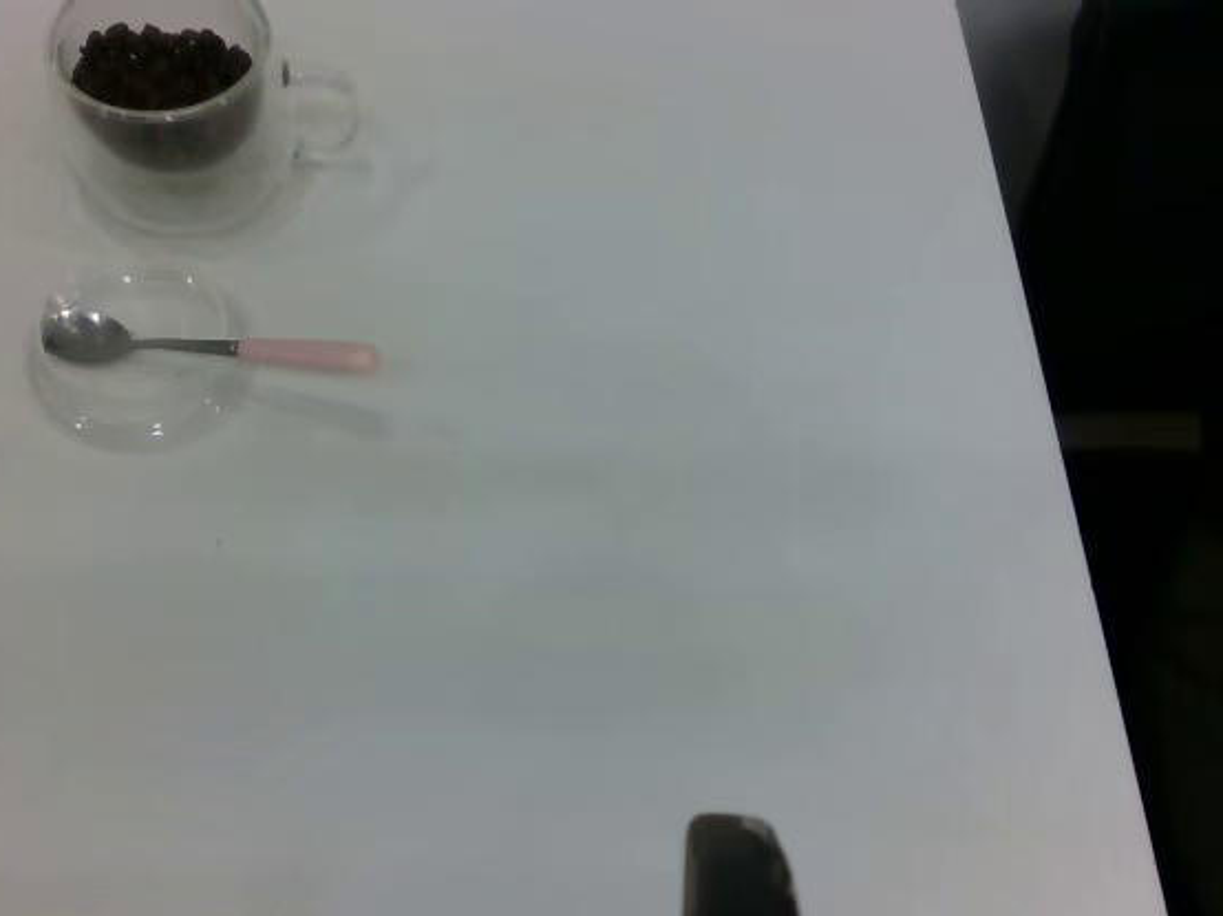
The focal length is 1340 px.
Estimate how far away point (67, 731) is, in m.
0.47
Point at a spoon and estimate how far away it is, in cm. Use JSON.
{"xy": [78, 336], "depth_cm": 55.0}
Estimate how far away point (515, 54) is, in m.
0.64
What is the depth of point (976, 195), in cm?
61.7
